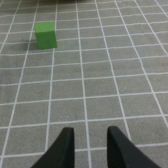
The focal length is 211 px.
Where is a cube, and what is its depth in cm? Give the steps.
Location: (46, 35)
Edge pixels: (43, 22), (47, 48)
Apparent size = √((47 − 43)² + (48 − 22)²) = 26 px
True size ≈ 4.4 cm
Distance = focal length × true size ÷ apparent size = 211 × 4.4 ÷ 26 = 35.7 cm
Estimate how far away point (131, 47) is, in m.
0.36
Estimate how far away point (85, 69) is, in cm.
33.0
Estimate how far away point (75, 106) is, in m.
0.28
